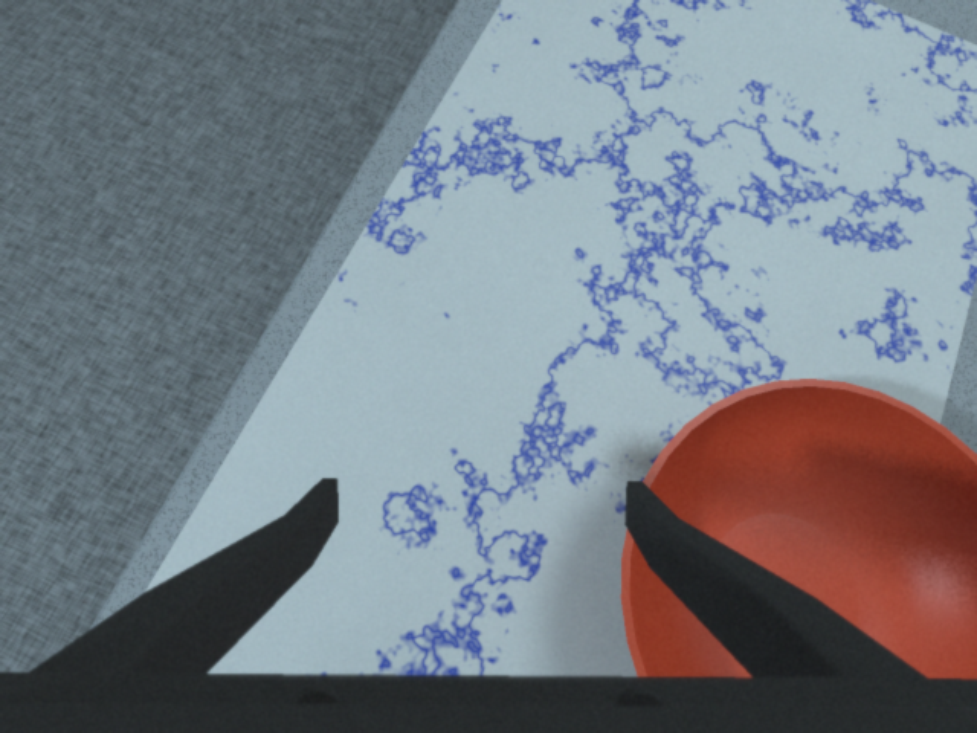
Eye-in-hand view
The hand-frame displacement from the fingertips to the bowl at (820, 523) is 13.9 centimetres right, 4.6 centimetres down and 10.2 centimetres forward.
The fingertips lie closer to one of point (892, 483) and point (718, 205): point (892, 483).
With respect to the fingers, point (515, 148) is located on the right.
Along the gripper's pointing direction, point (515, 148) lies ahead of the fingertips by 17.3 centimetres.
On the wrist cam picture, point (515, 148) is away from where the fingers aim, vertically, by 11.6 centimetres up.
